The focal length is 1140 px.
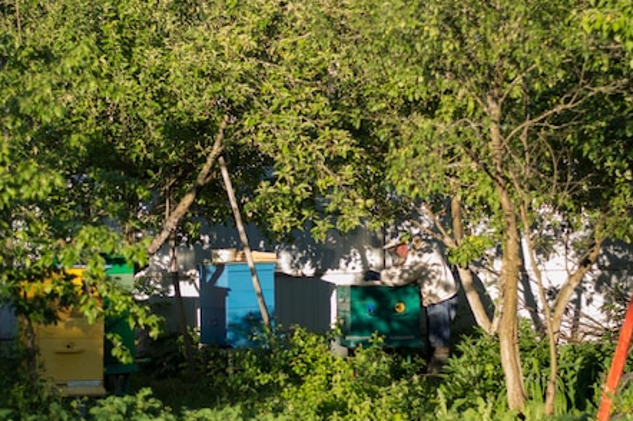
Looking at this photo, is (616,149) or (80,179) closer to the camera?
(616,149)

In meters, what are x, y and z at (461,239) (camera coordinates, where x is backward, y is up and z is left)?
(-12.83, -0.33, -1.64)

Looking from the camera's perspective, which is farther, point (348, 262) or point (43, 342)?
point (348, 262)

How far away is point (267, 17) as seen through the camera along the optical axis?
42.8 feet

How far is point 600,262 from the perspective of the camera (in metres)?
17.5

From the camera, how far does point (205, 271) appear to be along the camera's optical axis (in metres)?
17.0

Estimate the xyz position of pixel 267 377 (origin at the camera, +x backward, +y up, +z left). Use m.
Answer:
(-12.05, -1.77, 0.52)

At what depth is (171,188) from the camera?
581 inches

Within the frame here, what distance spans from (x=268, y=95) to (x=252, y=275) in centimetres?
275

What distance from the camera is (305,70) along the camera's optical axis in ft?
41.6

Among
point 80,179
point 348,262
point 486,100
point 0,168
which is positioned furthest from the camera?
point 348,262

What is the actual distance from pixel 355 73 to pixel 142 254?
451 cm

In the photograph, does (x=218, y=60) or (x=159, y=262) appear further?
(x=159, y=262)

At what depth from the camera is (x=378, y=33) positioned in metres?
11.4

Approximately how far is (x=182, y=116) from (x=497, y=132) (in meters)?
4.08

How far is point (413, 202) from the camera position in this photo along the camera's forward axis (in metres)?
14.0

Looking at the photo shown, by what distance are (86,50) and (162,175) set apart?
4082 mm

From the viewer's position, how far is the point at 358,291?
656 inches

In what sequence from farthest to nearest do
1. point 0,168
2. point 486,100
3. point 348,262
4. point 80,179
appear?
point 348,262, point 80,179, point 486,100, point 0,168

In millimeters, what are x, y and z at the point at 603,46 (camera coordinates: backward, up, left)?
(-10620, 1526, -2672)

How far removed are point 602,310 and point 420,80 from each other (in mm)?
6566

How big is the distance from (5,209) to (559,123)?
219 inches

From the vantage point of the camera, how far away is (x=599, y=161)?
1118cm
